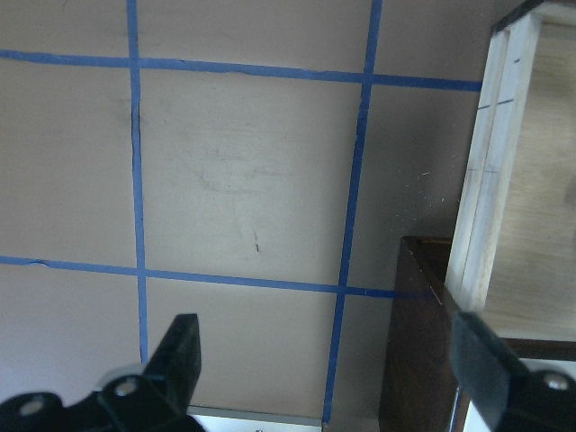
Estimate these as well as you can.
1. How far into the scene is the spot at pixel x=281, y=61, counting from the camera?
About 42.4 centimeters.
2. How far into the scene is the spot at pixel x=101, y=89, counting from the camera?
About 44.2 centimeters.
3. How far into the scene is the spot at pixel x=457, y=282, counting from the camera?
About 33.2 centimeters.
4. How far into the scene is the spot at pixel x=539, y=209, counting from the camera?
About 33.4 centimeters.
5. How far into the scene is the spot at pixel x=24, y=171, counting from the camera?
About 47.2 centimeters.
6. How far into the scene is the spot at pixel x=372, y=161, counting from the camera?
About 44.8 centimeters.
